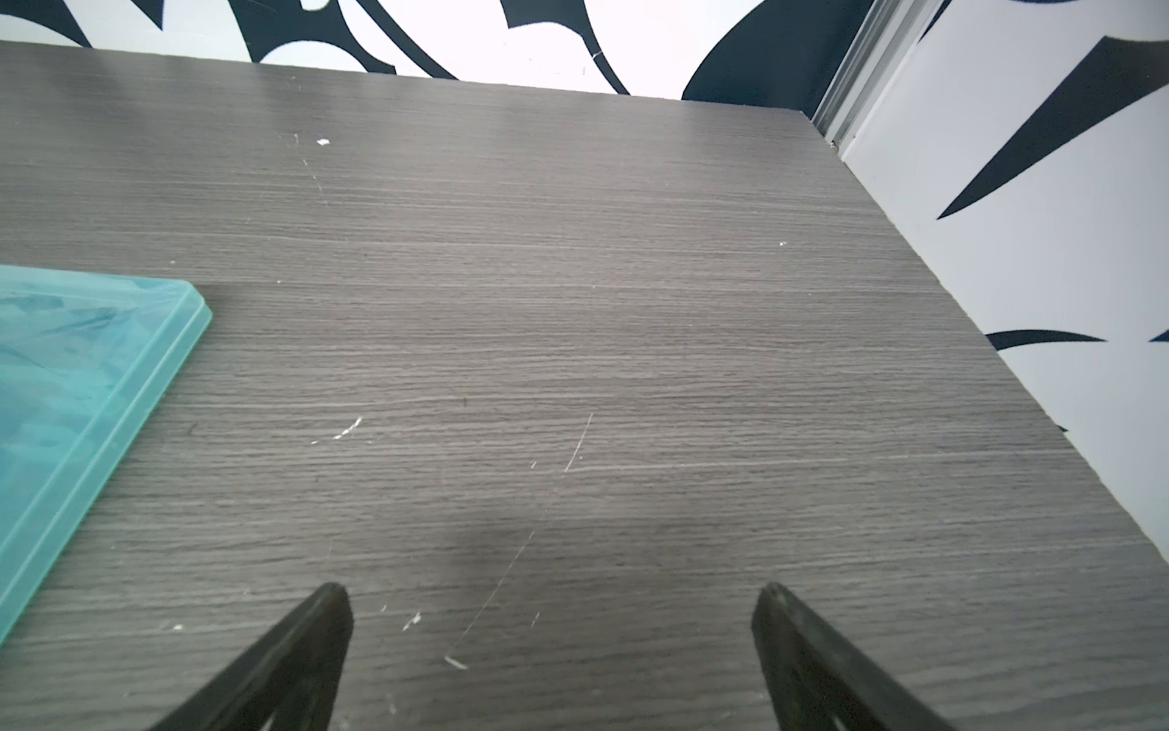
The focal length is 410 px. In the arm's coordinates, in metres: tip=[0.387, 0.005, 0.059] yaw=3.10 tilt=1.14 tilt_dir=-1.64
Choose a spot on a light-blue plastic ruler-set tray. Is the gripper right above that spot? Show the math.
Light-blue plastic ruler-set tray: pixel (99, 336)
Where the gripper would land: (556, 635)
Offset right in the image ≈ -0.196 m
Offset up in the image ≈ 0.096 m
Image right, in the arm's axes = (cos(yaw), sin(yaw)) = (cos(3.10), sin(3.10)) = (-0.999, 0.042)
Image up, in the arm's axes = (-sin(yaw), cos(yaw)) = (-0.042, -0.999)
Move = offset right · image right + offset up · image up = -0.196 · (-0.999, 0.042) + 0.096 · (-0.042, -0.999) = (0.192, -0.104) m
Target = tip + move = (0.387, 0.005) + (0.192, -0.104) = (0.579, -0.099) m
Length of the move = √(0.192² + (-0.104)²) = 0.218 m
Lined up (within 0.02 m)? 0.218 ≥ 0.02, so no
